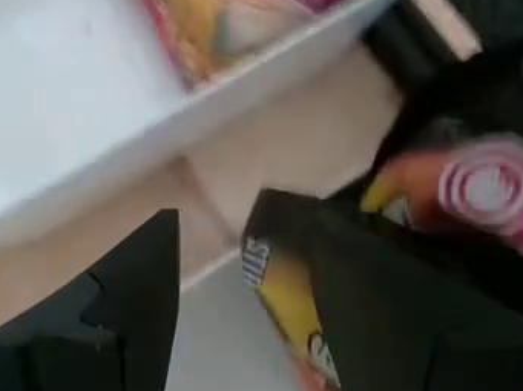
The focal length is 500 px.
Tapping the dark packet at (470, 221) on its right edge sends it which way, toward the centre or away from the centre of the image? Toward the centre
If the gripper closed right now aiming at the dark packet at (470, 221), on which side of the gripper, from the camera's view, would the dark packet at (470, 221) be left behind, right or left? Right
